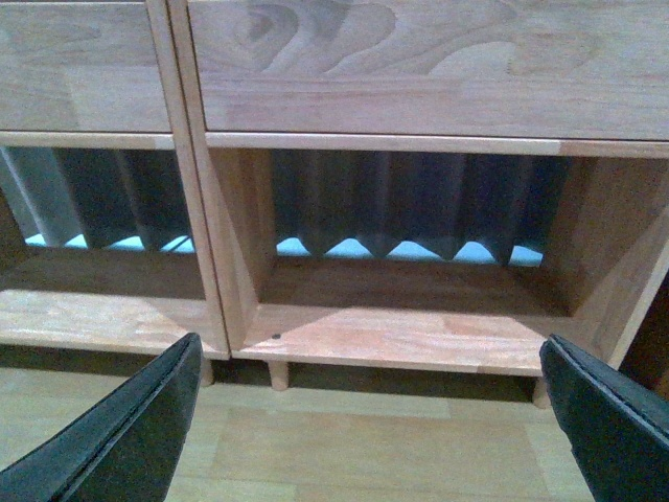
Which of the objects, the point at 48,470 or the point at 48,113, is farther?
the point at 48,113

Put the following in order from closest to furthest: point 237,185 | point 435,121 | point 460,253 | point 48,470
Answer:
1. point 48,470
2. point 435,121
3. point 237,185
4. point 460,253

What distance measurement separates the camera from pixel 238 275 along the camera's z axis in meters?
0.653

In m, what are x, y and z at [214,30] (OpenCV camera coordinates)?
(-0.119, -0.224, 0.410)

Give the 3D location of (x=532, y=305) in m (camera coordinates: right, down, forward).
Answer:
(0.371, 0.093, 0.776)

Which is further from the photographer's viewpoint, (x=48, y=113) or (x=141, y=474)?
(x=48, y=113)

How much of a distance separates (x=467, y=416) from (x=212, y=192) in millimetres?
558

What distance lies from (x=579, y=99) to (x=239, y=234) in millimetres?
463

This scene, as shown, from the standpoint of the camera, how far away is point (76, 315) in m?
0.765

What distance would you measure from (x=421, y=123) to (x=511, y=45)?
4.30 inches

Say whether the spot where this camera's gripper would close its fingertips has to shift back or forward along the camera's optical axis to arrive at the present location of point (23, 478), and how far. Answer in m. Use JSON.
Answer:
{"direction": "back", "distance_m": 0.041}

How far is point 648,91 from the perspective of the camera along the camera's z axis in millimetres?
411

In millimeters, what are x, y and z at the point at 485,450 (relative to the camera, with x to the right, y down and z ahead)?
(243, 313, 666)

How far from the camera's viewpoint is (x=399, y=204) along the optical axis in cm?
85.0

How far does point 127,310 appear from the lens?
0.769 m

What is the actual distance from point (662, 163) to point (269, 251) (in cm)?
60.3

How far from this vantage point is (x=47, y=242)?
35.78 inches

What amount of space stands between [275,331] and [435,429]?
31.8 cm

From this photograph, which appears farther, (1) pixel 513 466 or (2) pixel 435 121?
(1) pixel 513 466

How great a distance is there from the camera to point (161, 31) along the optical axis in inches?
16.26

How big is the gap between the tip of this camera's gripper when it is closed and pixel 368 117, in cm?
38.4

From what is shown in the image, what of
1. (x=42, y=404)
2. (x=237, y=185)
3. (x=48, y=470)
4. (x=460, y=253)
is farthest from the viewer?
(x=460, y=253)

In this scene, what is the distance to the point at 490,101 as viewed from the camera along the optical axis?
1.396ft

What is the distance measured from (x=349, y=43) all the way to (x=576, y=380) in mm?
398

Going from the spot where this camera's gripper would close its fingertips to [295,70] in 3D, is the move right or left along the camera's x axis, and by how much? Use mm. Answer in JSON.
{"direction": "left", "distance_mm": 48}

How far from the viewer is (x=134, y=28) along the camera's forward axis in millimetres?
417

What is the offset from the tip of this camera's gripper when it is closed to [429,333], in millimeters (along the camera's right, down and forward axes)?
(159, 114, 636)
